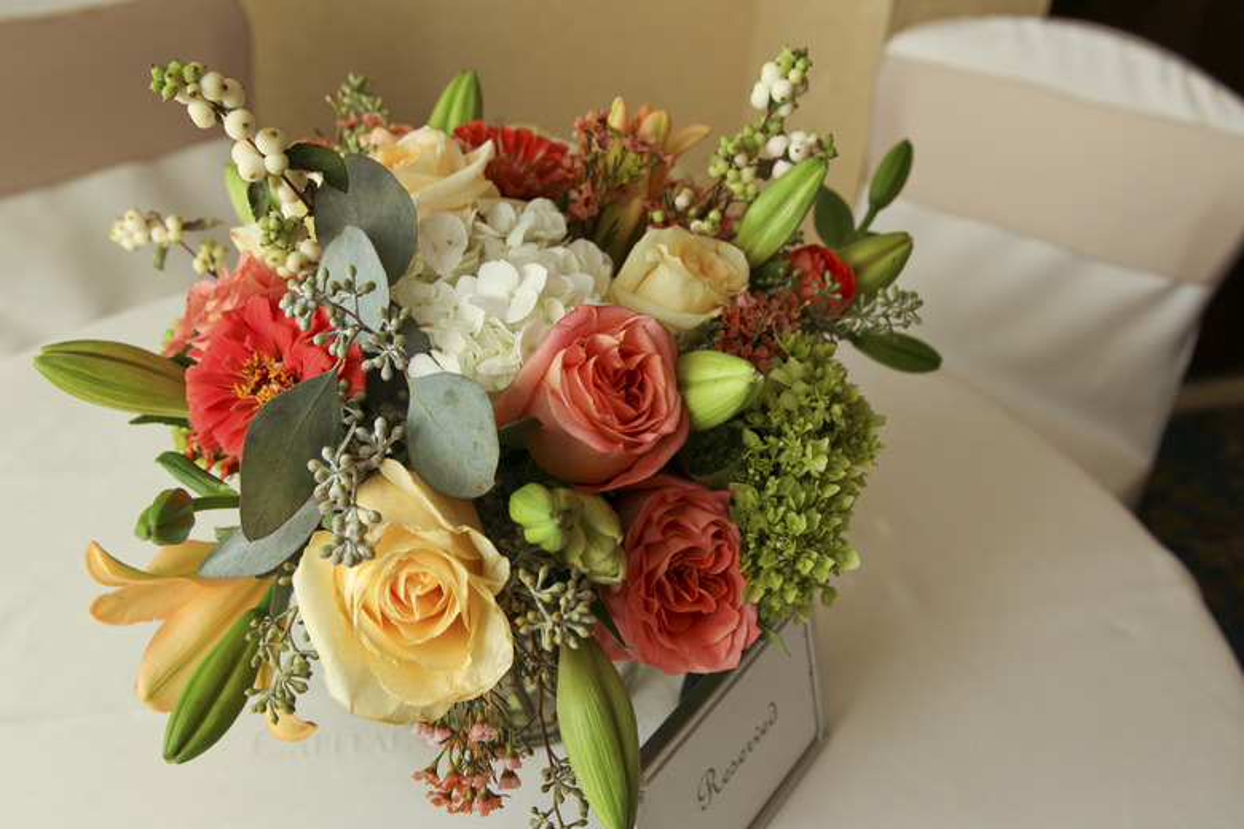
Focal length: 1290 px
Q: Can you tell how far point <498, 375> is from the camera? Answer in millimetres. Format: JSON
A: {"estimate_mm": 486}
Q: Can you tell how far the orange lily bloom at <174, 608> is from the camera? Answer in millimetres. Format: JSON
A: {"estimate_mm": 509}
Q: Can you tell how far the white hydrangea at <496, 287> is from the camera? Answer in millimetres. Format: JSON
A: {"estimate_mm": 493}
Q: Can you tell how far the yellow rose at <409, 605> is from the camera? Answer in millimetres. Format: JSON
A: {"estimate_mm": 456}
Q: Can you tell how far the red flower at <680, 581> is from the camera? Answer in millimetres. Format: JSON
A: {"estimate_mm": 510}
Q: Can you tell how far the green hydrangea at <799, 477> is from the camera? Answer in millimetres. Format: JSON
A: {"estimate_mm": 510}
